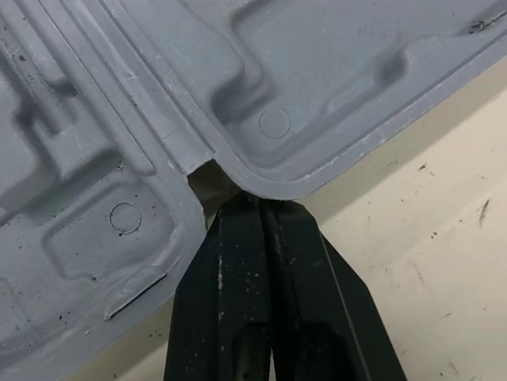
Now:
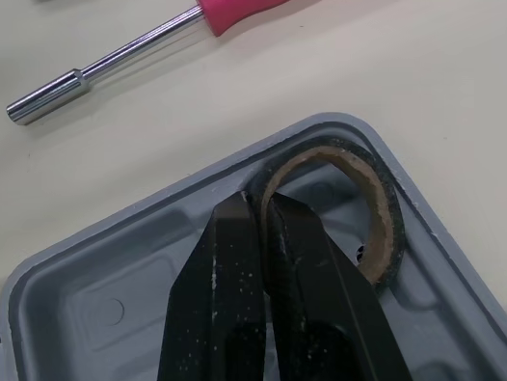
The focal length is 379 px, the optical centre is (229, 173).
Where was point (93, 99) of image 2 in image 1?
out of view
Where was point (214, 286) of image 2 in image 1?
on the gripper
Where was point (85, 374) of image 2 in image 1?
out of view
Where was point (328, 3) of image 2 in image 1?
out of view
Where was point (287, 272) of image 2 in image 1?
on the gripper
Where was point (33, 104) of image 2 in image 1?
out of view
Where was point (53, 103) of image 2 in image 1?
out of view
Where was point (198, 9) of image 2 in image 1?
out of view
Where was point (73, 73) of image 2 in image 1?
out of view
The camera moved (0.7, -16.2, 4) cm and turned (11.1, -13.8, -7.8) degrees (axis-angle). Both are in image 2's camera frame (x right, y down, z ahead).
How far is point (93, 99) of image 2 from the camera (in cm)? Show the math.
Same point in image 1: out of view, so can't triangulate
Depth ≈ 15.5 cm
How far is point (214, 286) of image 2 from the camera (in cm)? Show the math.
Same point in image 1: it moves with the camera, so can't triangulate
Depth ≈ 6.3 cm
